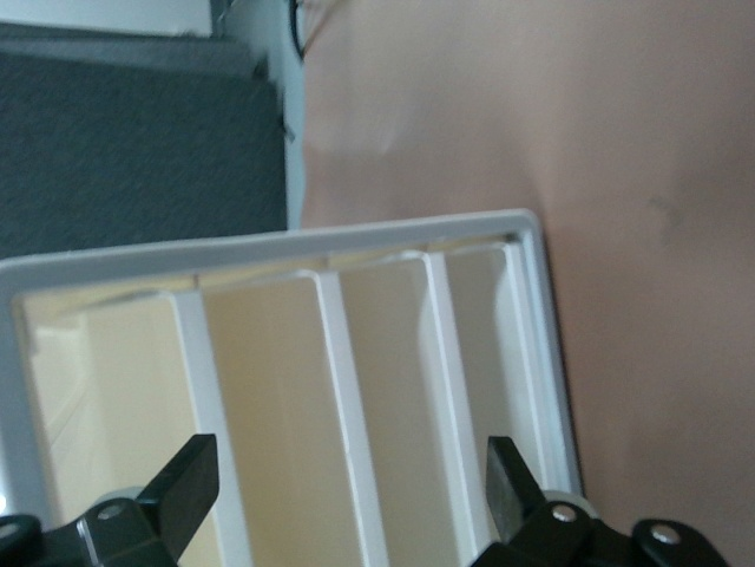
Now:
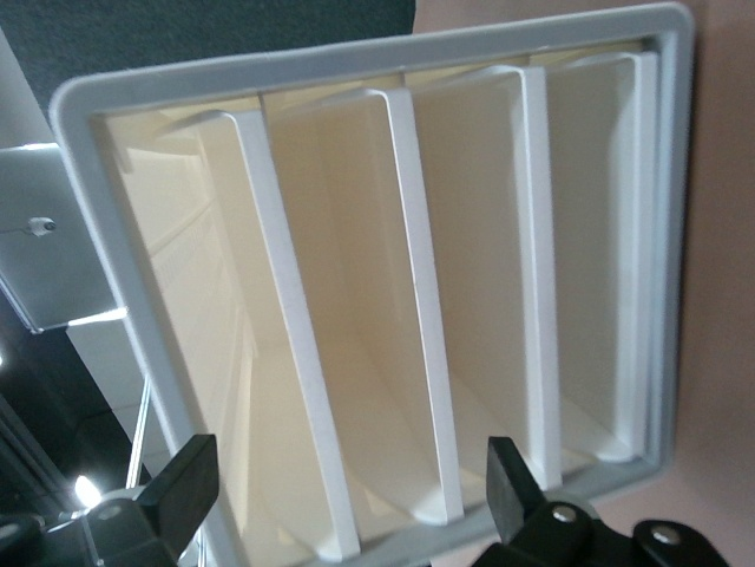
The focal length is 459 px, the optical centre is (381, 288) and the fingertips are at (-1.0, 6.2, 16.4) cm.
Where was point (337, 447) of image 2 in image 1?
out of view
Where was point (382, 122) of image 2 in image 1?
[309, 297]
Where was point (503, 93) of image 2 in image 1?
[407, 273]
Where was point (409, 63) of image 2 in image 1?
[336, 249]
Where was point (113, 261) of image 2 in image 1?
[6, 448]
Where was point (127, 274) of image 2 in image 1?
[20, 458]
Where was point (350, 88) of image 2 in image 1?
[280, 268]
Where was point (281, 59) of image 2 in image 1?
[223, 246]
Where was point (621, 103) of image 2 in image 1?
[497, 280]
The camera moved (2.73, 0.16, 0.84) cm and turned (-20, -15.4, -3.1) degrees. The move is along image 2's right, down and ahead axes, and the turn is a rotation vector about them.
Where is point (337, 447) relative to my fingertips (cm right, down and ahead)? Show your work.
In image 1: out of view, so can't triangulate
Depth ≈ 24.3 cm
Right of the camera = (x - centre x) * depth / focal length = (337 - 381) * 24.3 / 459 = -2.3 cm
Down from the camera = (y - centre y) * depth / focal length = (447 - 288) * 24.3 / 459 = 8.4 cm
From the fingertips = (right, down, depth) - fingertips = (-2.3, 8.4, 24.3) - (-1.0, 6.2, 16.4) = (-1.3, 2.2, 7.9) cm
Between the fingers? no
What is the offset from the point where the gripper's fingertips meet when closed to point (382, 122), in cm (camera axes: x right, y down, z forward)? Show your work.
In image 1: (309, 297)
Lens distortion: small
Corrected for the turn = (309, 297) rotated by (20, 15.4, 3.1) degrees = (438, 130)
Disparity in x = 438 - 382 = 56 px
Pixels from centre = 438 - 381 = 57 px
Depth = (focal length * move right - pixels from centre * move ahead) / disparity = (459 * 2.73 - 57 * 0.84) / 56 = (1253.07 - 47.88) / 56 = 1205.19 / 56 = 21.5 cm
Right of the camera = (x - centre x) * depth / focal length = (382 - 381) * 21.5 / 459 = 0.0 cm
Down from the camera = (y - centre y) * depth / focal length = (122 - 288) * 21.5 / 459 = -7.8 cm
From the fingertips = (right, down, depth) - fingertips = (0.0, -7.8, 21.5) - (-1.0, 6.2, 16.4) = (1.0, -14.0, 5.1) cm
Between the fingers? no
